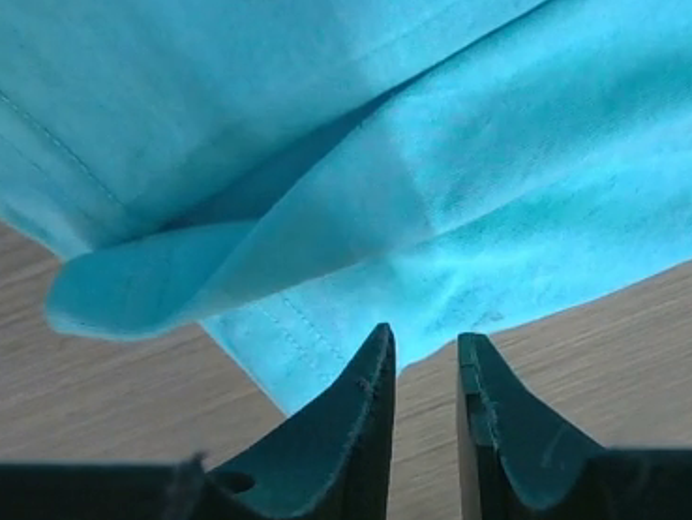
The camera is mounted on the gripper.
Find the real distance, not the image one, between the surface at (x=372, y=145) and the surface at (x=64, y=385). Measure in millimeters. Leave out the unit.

107

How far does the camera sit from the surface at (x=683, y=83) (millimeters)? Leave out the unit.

139

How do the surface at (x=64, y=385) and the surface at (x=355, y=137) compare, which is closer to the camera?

surface at (x=355, y=137)

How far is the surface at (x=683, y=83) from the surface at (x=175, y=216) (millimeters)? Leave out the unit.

104

